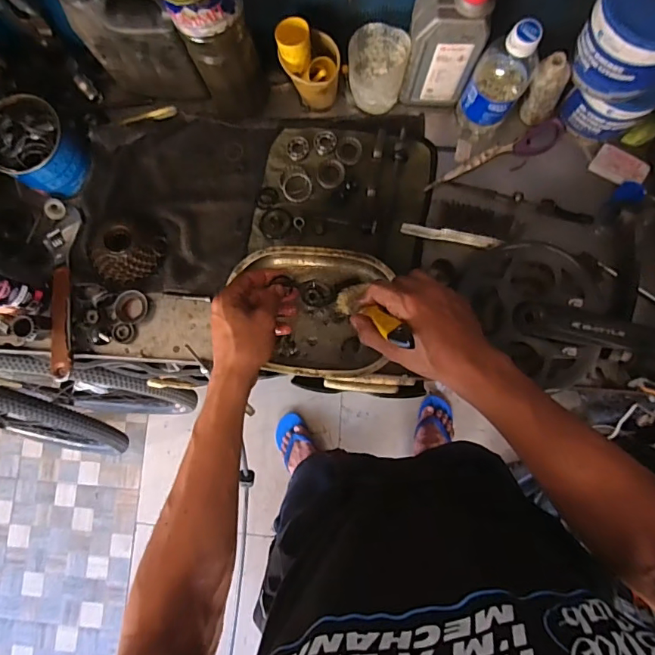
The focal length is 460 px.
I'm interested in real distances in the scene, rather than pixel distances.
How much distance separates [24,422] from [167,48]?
1.037 meters

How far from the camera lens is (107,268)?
590 millimetres

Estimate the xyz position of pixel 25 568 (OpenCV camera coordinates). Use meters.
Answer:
(-0.929, 0.737, 1.402)

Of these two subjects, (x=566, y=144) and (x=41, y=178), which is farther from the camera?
(x=566, y=144)

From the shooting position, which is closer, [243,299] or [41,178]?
[243,299]

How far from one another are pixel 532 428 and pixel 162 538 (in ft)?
1.088

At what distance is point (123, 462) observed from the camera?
4.709ft

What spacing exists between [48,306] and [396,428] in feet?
3.414

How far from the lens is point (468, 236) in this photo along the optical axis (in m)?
0.598

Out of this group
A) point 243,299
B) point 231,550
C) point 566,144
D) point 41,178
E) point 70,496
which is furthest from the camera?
point 70,496

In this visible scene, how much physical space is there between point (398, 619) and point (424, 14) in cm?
55.9

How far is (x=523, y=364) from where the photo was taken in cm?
55.6

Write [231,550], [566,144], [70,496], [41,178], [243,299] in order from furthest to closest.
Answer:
[70,496] > [566,144] > [41,178] > [243,299] > [231,550]

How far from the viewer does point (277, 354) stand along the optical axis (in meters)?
0.574

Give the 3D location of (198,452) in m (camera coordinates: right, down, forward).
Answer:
(-0.121, 0.116, 0.429)

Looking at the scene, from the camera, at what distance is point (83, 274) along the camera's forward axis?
24.16 inches

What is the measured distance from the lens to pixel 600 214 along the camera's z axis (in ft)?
1.962

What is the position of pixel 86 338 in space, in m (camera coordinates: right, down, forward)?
(-0.322, 0.014, 0.604)

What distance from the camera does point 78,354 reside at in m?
0.602

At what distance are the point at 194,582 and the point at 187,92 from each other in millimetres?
576

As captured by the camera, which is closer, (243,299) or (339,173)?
(243,299)

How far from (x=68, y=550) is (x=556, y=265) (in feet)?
5.130

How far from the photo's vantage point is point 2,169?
1.794 feet
